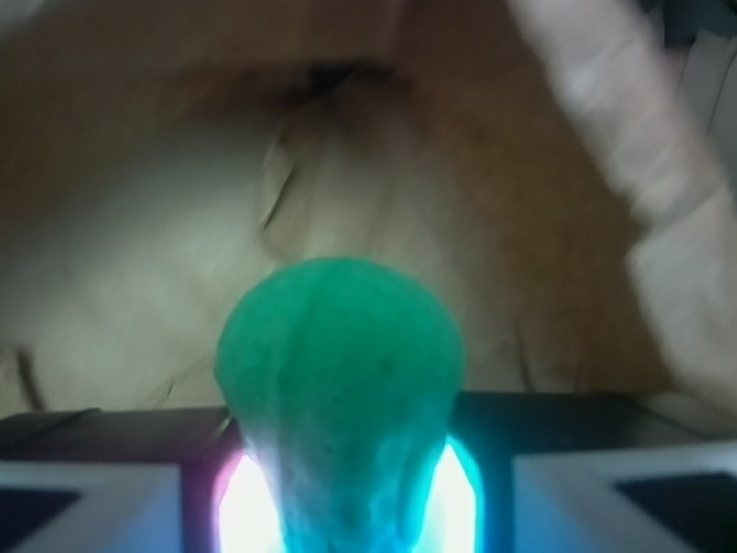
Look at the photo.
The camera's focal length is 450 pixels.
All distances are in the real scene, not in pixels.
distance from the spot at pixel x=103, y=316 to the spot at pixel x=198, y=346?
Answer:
3.1 centimeters
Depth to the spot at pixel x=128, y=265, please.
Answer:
13.3 centimeters
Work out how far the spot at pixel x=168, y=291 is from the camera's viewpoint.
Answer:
13.8 centimeters
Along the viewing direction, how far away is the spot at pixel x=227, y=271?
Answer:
14.2 centimeters
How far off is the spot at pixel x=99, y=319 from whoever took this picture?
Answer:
13.3 centimeters
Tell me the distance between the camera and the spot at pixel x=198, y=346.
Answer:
14.1 centimeters
